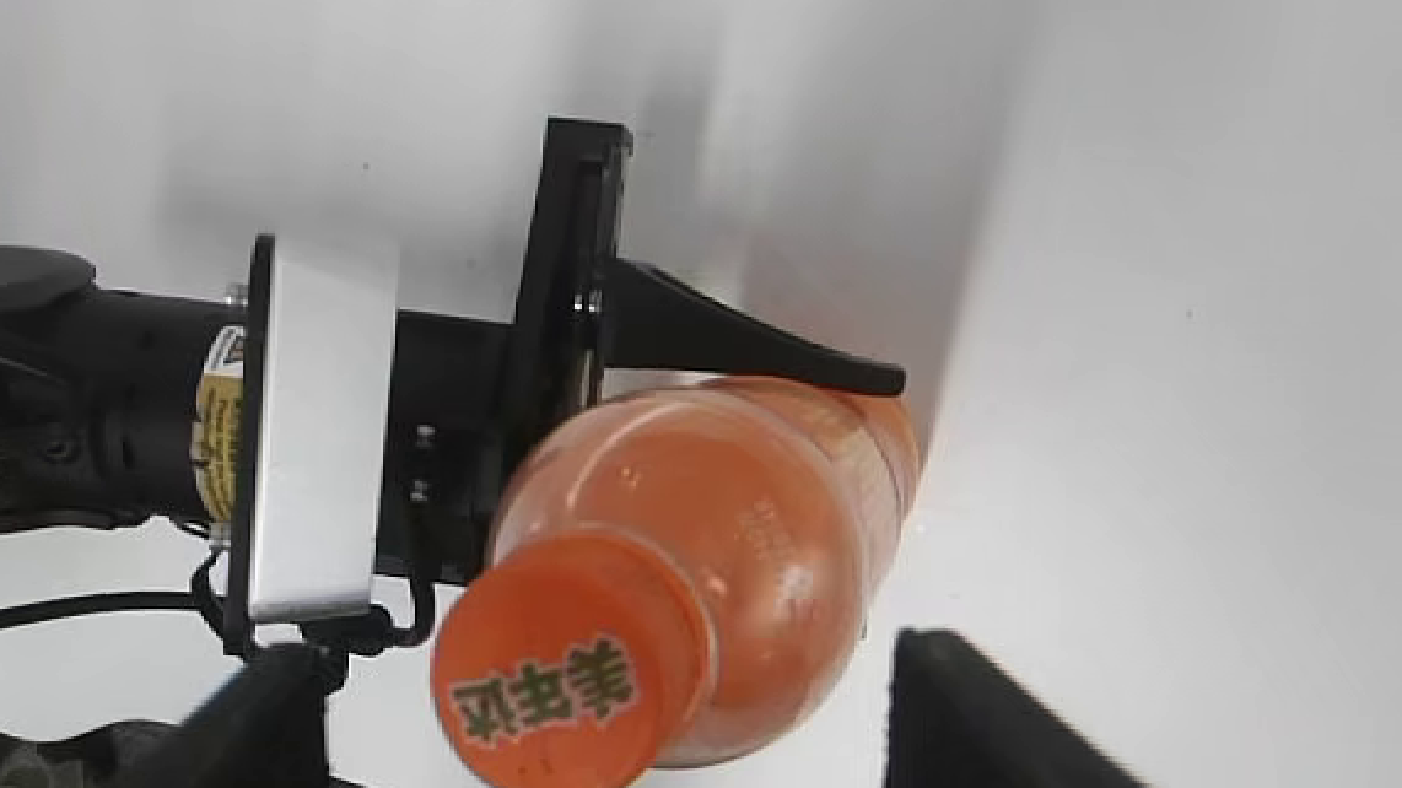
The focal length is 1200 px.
Determine whether the bottle at (696,543) or the label at (219,391) is closer to the camera.
The bottle.
Estimate depth: the orange cap at (575,656).
134 mm.
For a two-finger grasp, how wide is the orange cap at (575,656)?
33 mm.
What's the length of the vector from the bottle at (696,543) to the label at (219,391)?
163 mm.
